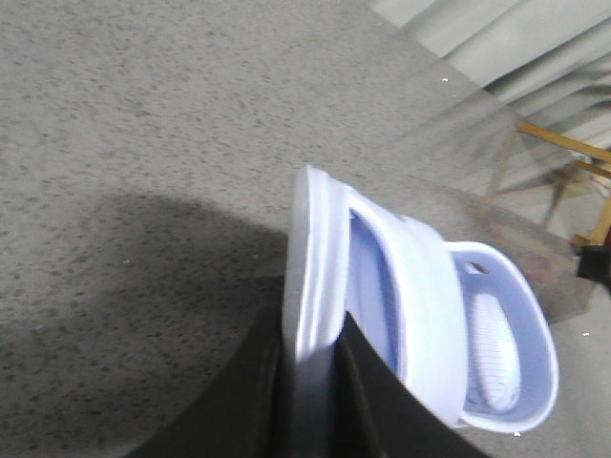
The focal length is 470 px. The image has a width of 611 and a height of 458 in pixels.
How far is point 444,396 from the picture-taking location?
14.4cm

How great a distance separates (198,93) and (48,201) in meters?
0.118

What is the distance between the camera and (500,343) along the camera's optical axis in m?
0.229

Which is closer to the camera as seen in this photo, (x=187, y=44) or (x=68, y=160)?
(x=68, y=160)

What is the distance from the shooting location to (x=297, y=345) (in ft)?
0.312

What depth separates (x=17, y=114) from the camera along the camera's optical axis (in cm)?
19.5

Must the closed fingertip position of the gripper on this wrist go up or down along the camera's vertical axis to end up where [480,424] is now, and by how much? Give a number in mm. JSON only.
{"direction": "down", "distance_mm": 48}

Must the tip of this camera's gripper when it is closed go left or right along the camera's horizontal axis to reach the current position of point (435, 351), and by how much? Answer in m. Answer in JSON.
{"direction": "right", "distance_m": 0.040}

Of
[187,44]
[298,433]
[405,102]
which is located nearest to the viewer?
[298,433]

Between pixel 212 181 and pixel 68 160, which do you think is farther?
pixel 212 181

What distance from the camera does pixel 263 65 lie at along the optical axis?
1.127 ft

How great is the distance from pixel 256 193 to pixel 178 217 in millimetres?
62

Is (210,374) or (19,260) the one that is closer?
(19,260)

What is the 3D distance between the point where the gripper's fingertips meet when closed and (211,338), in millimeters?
118

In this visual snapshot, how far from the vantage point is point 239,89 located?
31.2cm

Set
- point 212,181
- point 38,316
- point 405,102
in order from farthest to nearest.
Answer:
1. point 405,102
2. point 212,181
3. point 38,316

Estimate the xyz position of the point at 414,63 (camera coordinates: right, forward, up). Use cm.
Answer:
(13.9, 60.5, 18.8)

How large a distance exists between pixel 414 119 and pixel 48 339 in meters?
0.444

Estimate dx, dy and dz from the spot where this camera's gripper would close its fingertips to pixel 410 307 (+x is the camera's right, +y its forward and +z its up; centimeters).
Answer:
(3.1, 2.5, 0.4)

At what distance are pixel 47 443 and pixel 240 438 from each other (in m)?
0.131

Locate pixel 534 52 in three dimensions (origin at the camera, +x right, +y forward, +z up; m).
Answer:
(0.371, 0.773, 0.257)

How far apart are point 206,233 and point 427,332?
13.7 cm

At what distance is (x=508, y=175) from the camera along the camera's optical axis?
0.731 metres

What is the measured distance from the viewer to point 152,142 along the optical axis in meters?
0.241

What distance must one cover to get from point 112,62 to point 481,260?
0.699 feet

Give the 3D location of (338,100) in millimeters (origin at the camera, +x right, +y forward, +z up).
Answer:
(28, 410, 95)

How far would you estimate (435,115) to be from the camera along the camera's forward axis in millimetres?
586
